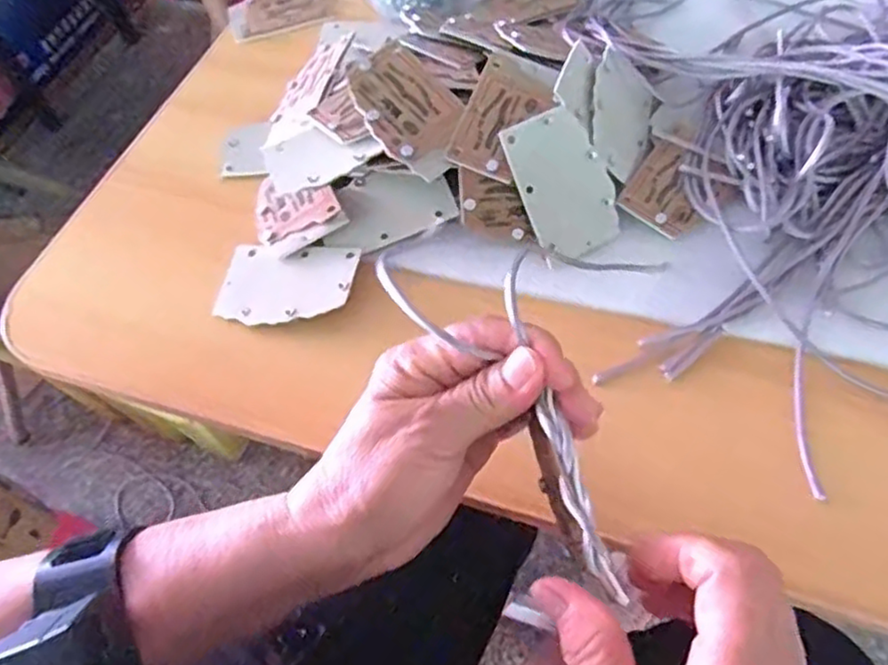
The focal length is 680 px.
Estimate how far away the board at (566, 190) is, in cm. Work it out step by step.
Opposite edges: (536, 115), (592, 251)
Physical span: about 8.7 cm
Span in the image = sqrt((592 - 536)^2 + (251 - 115)^2) = 147 px
Distance from the camera = focal length * physical span / span in the image = 680 * 8.7 / 147 = 40.2 cm
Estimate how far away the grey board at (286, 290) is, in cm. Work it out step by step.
Opposite edges: (222, 285), (351, 288)
Physical span: about 7.8 cm
Span in the image = sqrt((351 - 222)^2 + (288 - 285)^2) = 129 px
Distance from the camera = focal length * physical span / span in the image = 680 * 7.8 / 129 = 41.1 cm
